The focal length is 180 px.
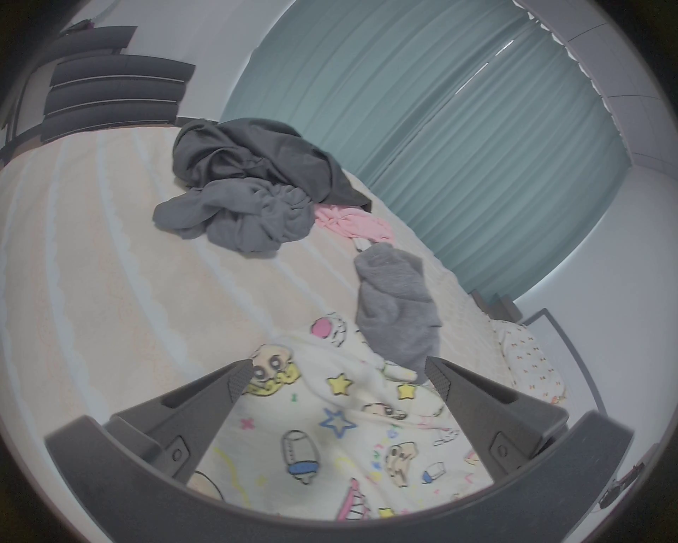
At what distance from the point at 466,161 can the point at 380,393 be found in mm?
1522

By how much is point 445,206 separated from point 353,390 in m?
1.462

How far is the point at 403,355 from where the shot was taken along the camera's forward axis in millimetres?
195

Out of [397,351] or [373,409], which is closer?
[373,409]

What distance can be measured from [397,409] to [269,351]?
0.124 metres

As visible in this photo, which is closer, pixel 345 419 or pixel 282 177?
pixel 345 419

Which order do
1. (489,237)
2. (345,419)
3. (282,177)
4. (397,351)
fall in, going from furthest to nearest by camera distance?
(489,237), (282,177), (397,351), (345,419)

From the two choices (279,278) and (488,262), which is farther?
(488,262)

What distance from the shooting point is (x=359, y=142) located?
117.4 centimetres

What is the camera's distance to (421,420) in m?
0.142

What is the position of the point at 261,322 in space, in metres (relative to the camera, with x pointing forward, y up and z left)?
(0.168, -0.050, 0.074)

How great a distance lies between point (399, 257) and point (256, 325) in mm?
261

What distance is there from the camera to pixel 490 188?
3.385 feet

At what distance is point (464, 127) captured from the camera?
90.0cm

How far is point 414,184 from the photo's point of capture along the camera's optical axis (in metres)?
1.203

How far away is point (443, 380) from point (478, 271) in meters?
1.746

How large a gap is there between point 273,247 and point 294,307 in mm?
78

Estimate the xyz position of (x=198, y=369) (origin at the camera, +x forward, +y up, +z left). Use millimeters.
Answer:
(107, -74, 105)

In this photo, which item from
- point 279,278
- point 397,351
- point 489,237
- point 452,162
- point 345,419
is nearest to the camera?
point 345,419

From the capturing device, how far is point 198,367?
108 millimetres

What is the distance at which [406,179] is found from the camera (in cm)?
120.6

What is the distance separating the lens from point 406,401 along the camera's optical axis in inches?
6.16

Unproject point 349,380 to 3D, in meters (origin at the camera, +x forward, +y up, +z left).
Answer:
(0.132, -0.087, -0.009)
